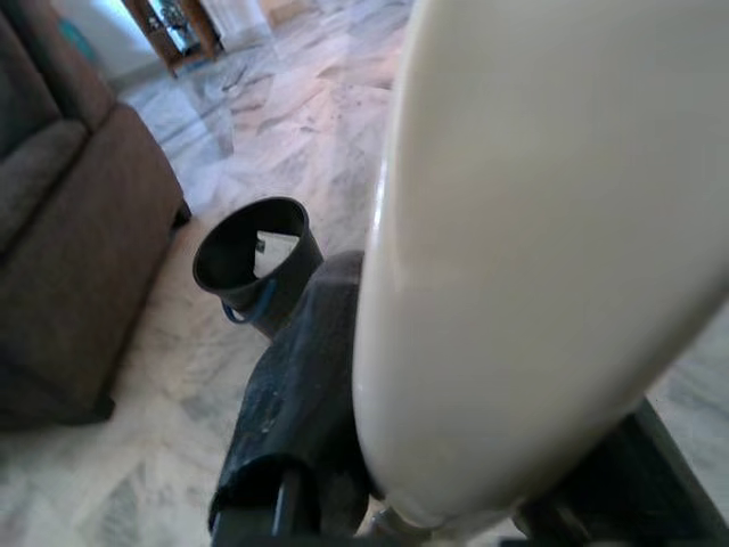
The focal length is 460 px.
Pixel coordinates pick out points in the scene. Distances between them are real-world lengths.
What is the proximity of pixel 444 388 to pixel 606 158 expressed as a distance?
4.0cm

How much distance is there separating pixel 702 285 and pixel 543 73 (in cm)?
3.6

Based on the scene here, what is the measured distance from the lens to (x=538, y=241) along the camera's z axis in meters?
0.06

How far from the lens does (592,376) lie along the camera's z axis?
2.59 inches

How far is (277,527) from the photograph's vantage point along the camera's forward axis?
0.283ft

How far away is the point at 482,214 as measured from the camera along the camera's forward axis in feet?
0.22

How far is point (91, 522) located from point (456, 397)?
119.9 centimetres

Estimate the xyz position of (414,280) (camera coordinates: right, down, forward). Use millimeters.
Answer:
(8, 2, 71)

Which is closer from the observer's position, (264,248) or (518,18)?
(518,18)

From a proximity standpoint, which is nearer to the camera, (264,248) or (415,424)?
(415,424)

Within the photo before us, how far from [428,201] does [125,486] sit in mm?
1181

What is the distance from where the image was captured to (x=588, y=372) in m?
0.07

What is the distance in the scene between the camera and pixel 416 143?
7.0 centimetres

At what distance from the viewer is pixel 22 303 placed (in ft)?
3.06

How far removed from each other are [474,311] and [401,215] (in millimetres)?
18

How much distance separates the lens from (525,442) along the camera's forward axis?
0.231 ft

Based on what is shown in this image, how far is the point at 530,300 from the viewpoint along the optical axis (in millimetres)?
66

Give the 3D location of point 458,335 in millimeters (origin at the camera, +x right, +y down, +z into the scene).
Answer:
(14, 10, 69)

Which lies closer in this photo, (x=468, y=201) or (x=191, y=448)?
(x=468, y=201)

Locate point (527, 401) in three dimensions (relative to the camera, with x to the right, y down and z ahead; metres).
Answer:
(0.024, 0.019, 0.067)
